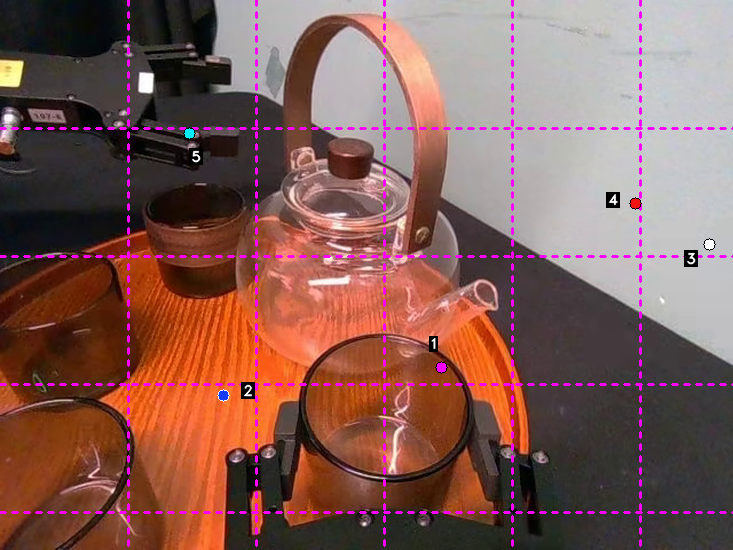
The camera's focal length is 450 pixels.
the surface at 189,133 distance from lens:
28 cm
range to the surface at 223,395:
26 cm
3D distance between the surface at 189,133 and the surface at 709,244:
36 cm
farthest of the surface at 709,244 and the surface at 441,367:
the surface at 709,244
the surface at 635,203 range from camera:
34 cm
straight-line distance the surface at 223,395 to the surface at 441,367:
14 cm
